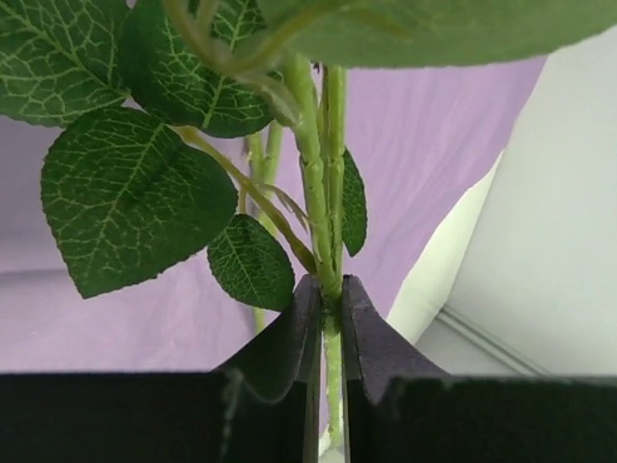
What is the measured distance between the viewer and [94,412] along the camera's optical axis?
3.3cm

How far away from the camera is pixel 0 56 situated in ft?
0.26

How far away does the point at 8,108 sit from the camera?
8.2cm

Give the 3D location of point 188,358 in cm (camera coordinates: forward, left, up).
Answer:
(21.9, 5.2, -5.6)

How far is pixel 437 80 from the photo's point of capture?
0.866 feet

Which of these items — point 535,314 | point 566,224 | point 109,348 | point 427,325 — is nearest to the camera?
point 109,348

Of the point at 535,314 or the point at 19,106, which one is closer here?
the point at 19,106

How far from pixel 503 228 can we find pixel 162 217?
66.1 cm

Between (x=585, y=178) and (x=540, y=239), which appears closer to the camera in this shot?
(x=585, y=178)

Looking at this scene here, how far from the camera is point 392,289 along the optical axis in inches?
17.18

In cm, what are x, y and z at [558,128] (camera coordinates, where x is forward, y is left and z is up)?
(50.0, -26.4, 10.9)

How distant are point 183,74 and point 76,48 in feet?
0.06

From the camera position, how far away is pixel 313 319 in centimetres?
10.7

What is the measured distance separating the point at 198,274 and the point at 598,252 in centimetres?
56.3

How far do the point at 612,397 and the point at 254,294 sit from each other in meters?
0.10

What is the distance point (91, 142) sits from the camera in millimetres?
84

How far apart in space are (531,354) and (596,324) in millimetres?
211

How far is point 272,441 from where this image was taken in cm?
4.8

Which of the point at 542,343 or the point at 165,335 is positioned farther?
the point at 542,343

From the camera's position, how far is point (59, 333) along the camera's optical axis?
14.8 cm

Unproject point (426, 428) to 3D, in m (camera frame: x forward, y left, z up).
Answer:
(0.031, -0.007, -0.012)

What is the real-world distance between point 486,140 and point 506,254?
393 millimetres

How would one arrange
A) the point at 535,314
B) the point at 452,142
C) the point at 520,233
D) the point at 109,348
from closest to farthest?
1. the point at 109,348
2. the point at 452,142
3. the point at 520,233
4. the point at 535,314
